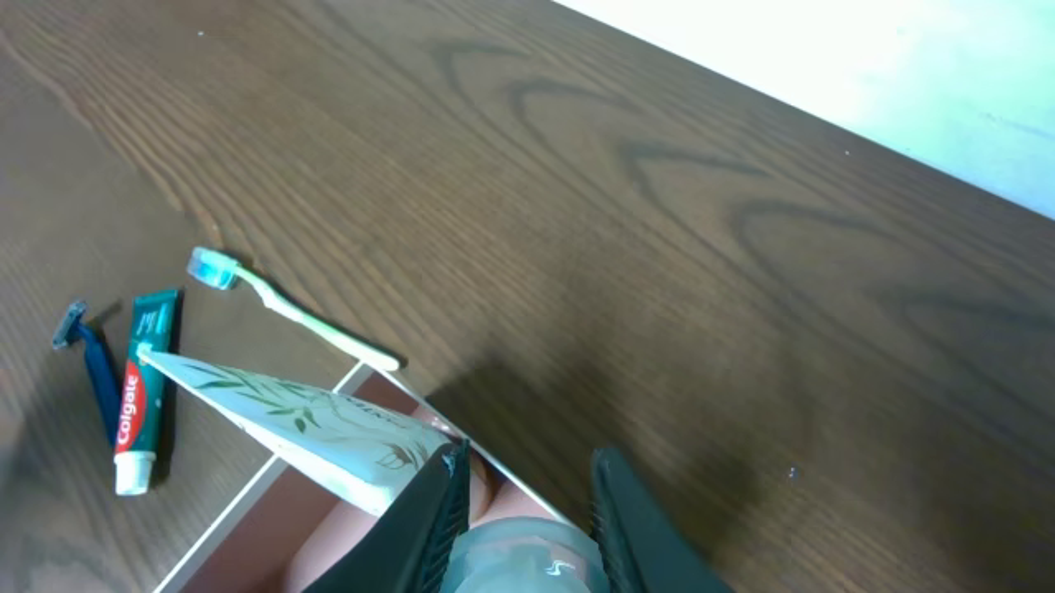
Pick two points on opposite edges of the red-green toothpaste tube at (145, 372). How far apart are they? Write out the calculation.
Real size ≈ 14.3 cm
Opposite edges: (128, 494), (157, 294)
Size in pixels = √((157 − 128)² + (494 − 294)²) = 202 px
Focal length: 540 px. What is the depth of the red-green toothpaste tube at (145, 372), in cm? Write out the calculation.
Depth = focal length × real size ÷ size in pixels = 540 × 14.3 ÷ 202 = 38.2 cm
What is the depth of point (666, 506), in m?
0.299
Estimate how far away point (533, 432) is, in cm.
32.6
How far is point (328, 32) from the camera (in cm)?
50.4
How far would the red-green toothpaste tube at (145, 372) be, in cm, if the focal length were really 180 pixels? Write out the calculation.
Depth = focal length × real size ÷ size in pixels = 180 × 14.3 ÷ 202 = 12.7 cm
